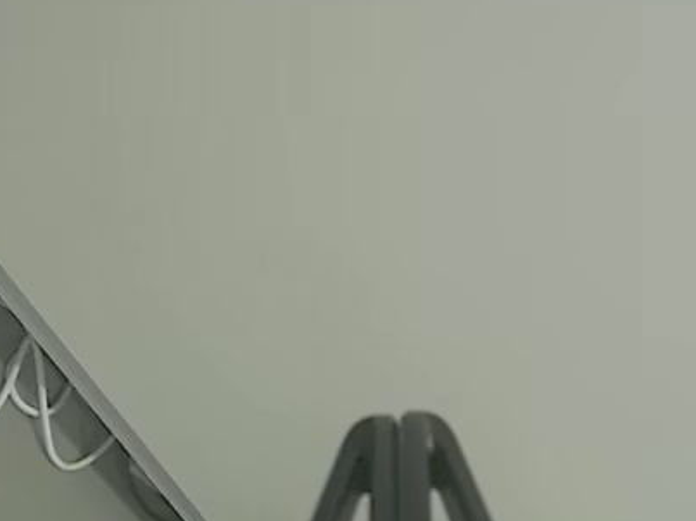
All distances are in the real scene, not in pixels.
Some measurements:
As the crow flies, the spot at pixel (624,164) to the spot at pixel (586,59) is 8.7 cm.
The estimated depth of the spot at pixel (586,59) from the camera is 62.6 cm.
The spot at pixel (315,195) is at a depth of 69.6 cm.
Measured in 3D, the distance from the spot at pixel (202,368) to the spot at pixel (315,195) is 20.3 cm.
In terms of distance to the camera, between the spot at pixel (563,485) and the spot at pixel (624,164) the larger belongs to the spot at pixel (563,485).
